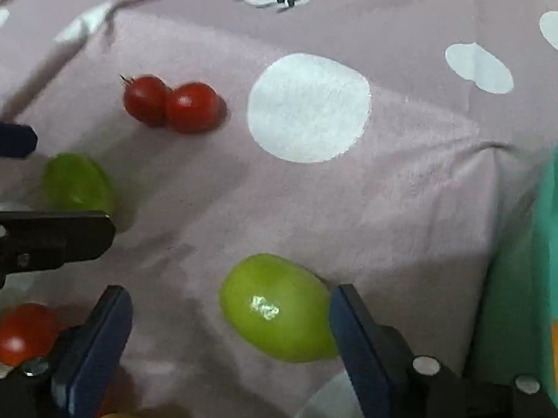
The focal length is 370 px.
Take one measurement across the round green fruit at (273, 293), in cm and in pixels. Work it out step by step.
Actual span ≈ 4.1 cm
Edge pixels: (268, 253), (283, 362)
Span in pixels = √((283 − 268)² + (362 − 253)²) = 110 px
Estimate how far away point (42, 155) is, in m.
0.204
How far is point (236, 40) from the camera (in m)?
0.218
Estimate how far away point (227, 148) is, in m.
0.206
